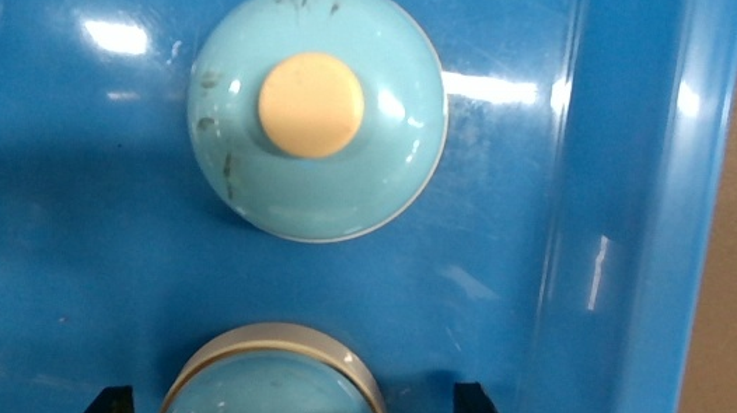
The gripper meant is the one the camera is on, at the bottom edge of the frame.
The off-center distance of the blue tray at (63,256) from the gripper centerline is 64mm left.
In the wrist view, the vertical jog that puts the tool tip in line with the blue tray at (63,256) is 44mm up.
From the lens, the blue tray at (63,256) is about 152mm away.
